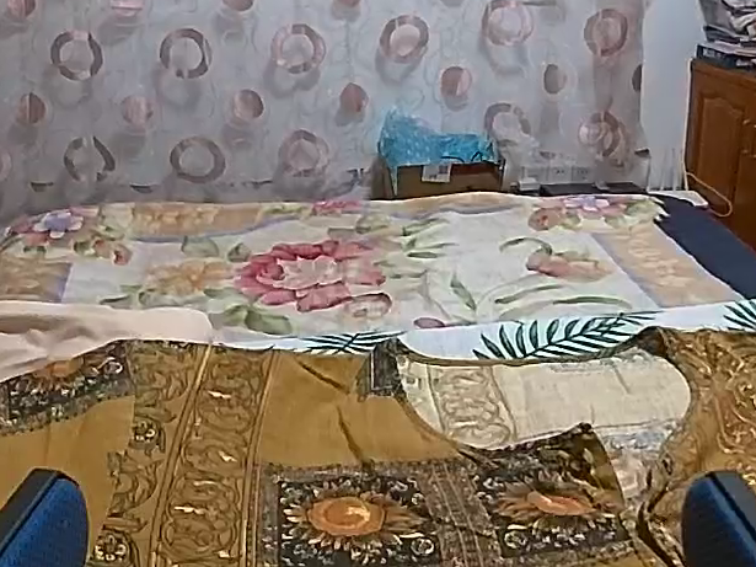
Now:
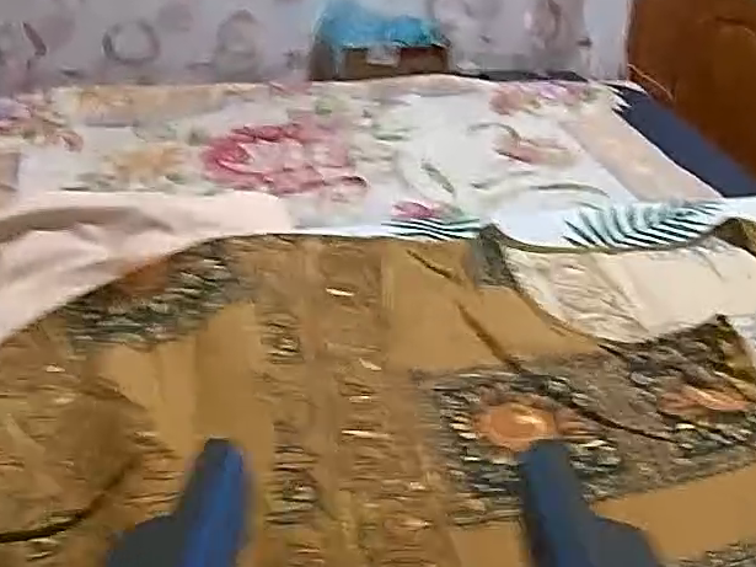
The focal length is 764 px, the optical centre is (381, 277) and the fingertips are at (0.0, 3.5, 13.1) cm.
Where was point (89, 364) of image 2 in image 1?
out of view
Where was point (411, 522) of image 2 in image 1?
out of view
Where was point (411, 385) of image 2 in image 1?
[260, 476]
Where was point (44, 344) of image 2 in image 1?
out of view
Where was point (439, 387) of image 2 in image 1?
[287, 479]
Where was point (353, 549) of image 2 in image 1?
out of view
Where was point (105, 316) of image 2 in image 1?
[24, 395]
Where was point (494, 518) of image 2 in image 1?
out of view
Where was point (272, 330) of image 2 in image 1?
[141, 420]
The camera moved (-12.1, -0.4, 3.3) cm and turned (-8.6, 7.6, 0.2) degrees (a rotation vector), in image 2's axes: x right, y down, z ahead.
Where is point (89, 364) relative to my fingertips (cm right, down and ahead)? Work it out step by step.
Match in image 1: out of view, so can't triangulate
Depth by eye ≈ 29.8 cm
Right of the camera ≈ -12.1 cm
Down from the camera ≈ 3.6 cm
From the fingertips = (right, down, depth) - fingertips = (-12.1, 3.6, 29.8) - (0.0, 3.5, 13.1) = (-12.1, 0.1, 16.7) cm
Is that point where the fingertips would close? no
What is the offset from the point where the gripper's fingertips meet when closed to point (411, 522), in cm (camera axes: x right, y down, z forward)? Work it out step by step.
Match in image 1: out of view, so can't triangulate
Depth by eye ≈ 26.5 cm
Right of the camera ≈ 1.1 cm
Down from the camera ≈ 8.8 cm
From the fingertips = (right, down, depth) - fingertips = (1.1, 8.8, 26.5) - (0.0, 3.5, 13.1) = (1.1, 5.3, 13.4) cm
Is that point where the fingertips would close? no
